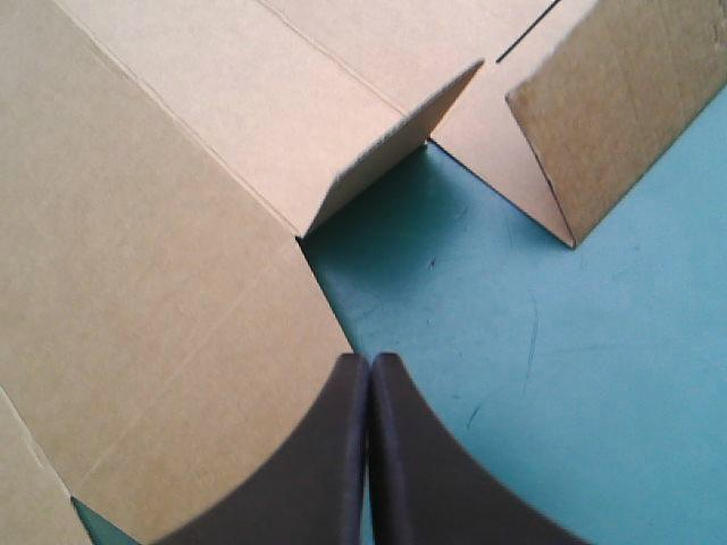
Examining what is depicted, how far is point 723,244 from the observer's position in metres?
0.278

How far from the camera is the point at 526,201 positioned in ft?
0.996

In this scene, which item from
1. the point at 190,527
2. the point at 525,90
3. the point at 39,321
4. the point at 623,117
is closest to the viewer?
the point at 190,527

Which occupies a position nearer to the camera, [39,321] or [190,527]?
[190,527]

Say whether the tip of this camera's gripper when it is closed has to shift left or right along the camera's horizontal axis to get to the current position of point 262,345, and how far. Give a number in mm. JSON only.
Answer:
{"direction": "left", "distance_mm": 54}

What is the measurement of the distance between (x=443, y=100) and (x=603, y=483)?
0.618 ft

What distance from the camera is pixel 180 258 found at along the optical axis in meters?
0.325

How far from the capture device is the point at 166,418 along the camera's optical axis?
0.296 m

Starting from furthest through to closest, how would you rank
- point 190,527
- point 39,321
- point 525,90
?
point 39,321, point 525,90, point 190,527

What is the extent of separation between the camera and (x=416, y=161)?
0.324 metres

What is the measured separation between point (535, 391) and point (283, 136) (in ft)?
0.661

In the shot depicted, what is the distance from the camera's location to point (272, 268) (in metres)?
0.314

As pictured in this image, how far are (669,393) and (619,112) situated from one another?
13.3cm

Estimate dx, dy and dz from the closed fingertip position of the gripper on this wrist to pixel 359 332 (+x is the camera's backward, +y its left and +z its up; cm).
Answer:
(-17.7, 0.3, -1.4)

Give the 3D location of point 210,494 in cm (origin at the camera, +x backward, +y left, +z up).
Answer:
(-28.1, 7.5, -12.3)

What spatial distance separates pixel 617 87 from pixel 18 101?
372mm

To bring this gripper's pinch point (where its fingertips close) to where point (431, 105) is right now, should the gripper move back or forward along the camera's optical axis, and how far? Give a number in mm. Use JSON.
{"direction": "forward", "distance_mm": 124}

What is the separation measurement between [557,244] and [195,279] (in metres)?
0.199

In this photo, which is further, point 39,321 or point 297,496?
point 39,321

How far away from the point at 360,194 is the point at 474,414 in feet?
0.440

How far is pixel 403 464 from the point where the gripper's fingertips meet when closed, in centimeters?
4.5

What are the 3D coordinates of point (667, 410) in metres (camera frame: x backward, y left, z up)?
(-0.261, -0.140, -0.076)

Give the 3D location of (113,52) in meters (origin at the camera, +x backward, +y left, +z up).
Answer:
(-0.384, 0.169, 0.131)

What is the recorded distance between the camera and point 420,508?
0.066 metres

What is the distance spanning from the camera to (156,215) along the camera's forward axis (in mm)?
337

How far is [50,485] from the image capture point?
0.970 ft
